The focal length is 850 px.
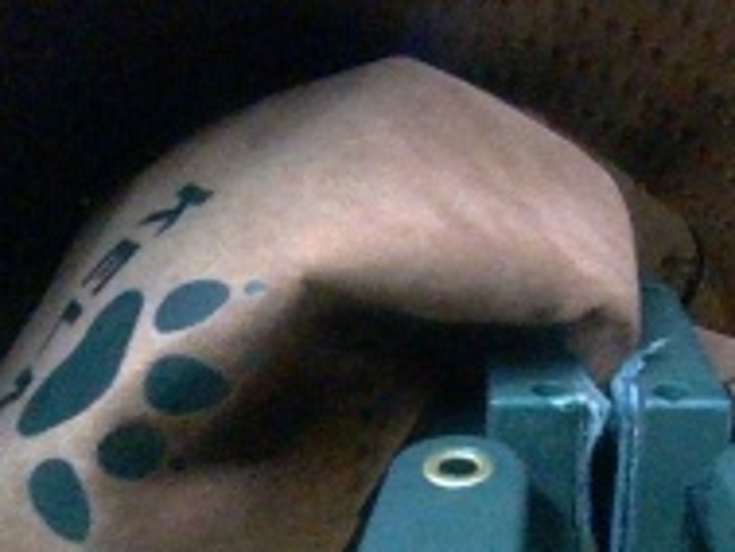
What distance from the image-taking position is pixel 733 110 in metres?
0.12

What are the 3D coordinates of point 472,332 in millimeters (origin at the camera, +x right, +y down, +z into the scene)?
(12, 6, 91)

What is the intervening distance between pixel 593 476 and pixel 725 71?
65mm

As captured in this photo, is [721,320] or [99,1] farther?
[721,320]

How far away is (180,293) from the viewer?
3.26 inches

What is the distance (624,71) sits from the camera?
11.8 centimetres

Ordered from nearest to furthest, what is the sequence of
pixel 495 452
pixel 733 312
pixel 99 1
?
1. pixel 495 452
2. pixel 99 1
3. pixel 733 312

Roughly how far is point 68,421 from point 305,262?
2.6cm

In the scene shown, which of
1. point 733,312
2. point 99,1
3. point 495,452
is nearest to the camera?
point 495,452

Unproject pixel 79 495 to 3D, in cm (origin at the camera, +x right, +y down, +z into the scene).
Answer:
(-2.5, 2.0, 8.0)

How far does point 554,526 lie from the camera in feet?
0.27

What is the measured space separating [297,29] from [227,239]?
0.05 meters

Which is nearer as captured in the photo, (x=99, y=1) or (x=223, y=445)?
(x=223, y=445)

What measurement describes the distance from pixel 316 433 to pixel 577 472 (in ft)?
0.09

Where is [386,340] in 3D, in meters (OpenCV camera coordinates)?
(0.002, 0.007, 0.087)

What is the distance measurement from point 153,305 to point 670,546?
5.6cm

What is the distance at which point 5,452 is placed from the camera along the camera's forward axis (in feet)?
0.27

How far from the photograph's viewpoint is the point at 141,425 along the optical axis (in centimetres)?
7.9

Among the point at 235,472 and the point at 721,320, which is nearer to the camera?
the point at 235,472

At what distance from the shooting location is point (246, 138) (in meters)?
0.10

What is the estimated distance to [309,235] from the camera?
0.264 ft

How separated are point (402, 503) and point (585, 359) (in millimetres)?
30

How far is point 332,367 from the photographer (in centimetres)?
8.5
